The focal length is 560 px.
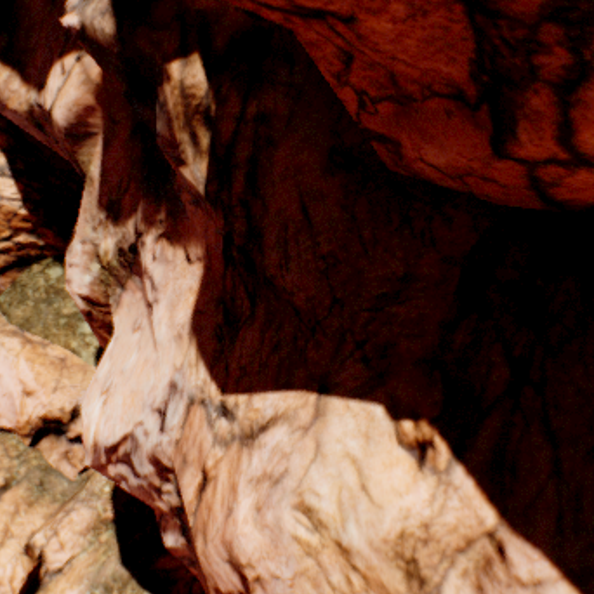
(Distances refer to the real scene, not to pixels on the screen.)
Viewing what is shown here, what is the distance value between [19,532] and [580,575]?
22435 mm

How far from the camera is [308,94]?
10979mm

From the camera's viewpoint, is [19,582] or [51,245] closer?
[19,582]

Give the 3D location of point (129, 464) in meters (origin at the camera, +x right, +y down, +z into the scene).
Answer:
(-4.50, 4.36, 15.25)

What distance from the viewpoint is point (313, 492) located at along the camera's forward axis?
379 inches

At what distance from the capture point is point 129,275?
18.5m

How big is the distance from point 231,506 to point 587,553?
19.7 feet

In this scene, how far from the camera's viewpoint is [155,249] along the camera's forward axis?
16.2 m

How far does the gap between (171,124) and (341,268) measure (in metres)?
5.73

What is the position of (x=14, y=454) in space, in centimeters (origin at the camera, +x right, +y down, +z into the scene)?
(-1261, 683, 2519)

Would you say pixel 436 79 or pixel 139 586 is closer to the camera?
pixel 436 79

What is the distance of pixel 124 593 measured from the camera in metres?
22.7

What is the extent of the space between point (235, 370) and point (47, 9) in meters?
16.4

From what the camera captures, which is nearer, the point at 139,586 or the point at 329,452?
the point at 329,452

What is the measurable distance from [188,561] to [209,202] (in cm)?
963

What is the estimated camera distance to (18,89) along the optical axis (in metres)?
21.4

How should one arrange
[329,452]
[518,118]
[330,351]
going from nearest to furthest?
[518,118]
[329,452]
[330,351]

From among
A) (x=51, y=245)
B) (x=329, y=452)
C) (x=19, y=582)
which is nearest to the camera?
(x=329, y=452)

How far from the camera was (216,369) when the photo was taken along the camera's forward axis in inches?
511

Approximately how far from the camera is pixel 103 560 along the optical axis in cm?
2312

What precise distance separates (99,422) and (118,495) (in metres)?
8.90

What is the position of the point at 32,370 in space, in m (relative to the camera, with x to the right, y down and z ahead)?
(-12.28, 3.27, 25.74)

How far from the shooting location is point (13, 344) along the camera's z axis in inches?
1055
